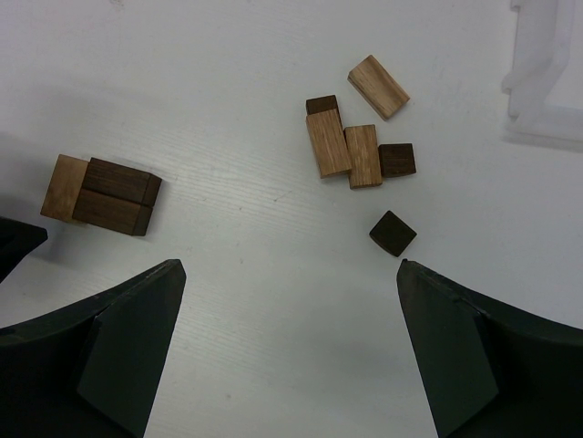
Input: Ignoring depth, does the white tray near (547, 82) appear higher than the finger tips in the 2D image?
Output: Yes
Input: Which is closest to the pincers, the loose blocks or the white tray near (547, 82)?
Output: The loose blocks
